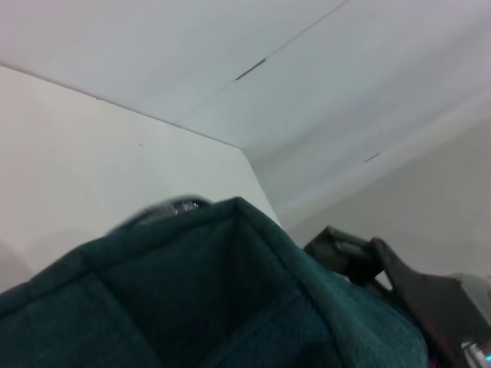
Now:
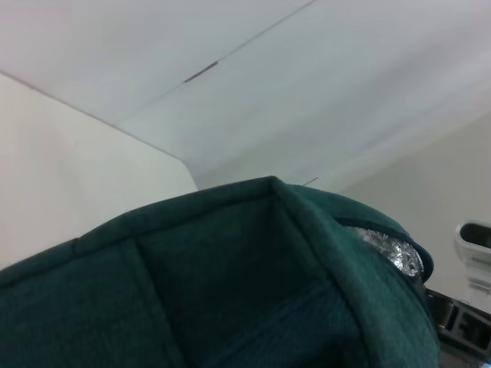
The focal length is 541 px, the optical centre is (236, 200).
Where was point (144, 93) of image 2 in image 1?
[198, 92]
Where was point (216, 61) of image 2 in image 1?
[265, 59]
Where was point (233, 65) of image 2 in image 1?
[280, 60]
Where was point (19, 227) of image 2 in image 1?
[91, 227]
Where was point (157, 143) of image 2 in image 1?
[213, 134]
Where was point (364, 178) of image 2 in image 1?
[429, 150]
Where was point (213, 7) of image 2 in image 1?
[256, 13]
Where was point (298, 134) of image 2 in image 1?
[353, 115]
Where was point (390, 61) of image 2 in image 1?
[443, 39]
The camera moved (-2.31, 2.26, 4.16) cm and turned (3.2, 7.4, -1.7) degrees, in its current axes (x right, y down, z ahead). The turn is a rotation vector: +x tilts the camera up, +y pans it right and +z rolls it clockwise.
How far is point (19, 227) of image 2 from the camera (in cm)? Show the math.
In image 1: (91, 227)
Lens distortion: small
Without the rotation = (91, 227) rotated by (-3.2, -7.4, 1.7) degrees = (11, 254)
Parallax in y = 254 - 227 = 27 px
Pixels from centre = 254 - 200 = 54 px
Depth = (focal length × move down - pixels from centre × move ahead) / parallax = (541 × 2.26 - 54 × 4.16) / 27 = (1222.66 - 224.64) / 27 = 998.02 / 27 = 37.0 cm
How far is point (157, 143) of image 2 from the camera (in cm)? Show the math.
In image 1: (213, 134)
Lens distortion: small
Without the rotation = (213, 134) rotated by (-3.2, -7.4, 1.7) degrees = (144, 162)
Parallax in y = 162 - 143 = 19 px
Pixels from centre = 162 - 200 = -38 px
Depth = (focal length × move down - pixels from centre × move ahead) / parallax = (541 × 2.26 - (-38) × 4.16) / 19 = (1222.66 - (-158.08)) / 19 = 1380.74 / 19 = 72.7 cm
